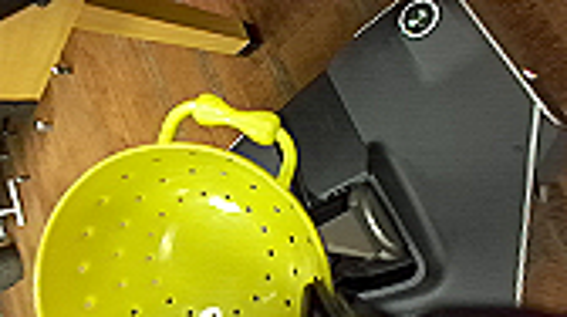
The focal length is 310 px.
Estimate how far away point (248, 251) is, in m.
0.15
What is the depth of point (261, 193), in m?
0.14
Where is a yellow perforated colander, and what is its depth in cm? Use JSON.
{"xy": [180, 237], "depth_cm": 14.9}
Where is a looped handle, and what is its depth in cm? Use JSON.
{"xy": [204, 116], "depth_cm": 16.0}
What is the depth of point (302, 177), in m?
0.66
